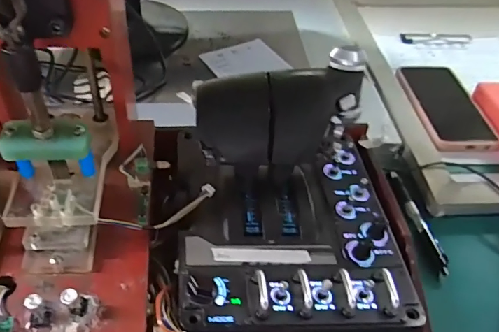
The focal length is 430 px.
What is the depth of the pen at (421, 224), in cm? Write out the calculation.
Opposite edges: (390, 170), (447, 275)
True span parallel to the image plane ≈ 12.7 cm
Span in the image = √((447 − 390)² + (275 − 170)²) = 119 px
Depth = focal length × true span ÷ span in the image = 430 × 12.7 ÷ 119 = 45.9 cm
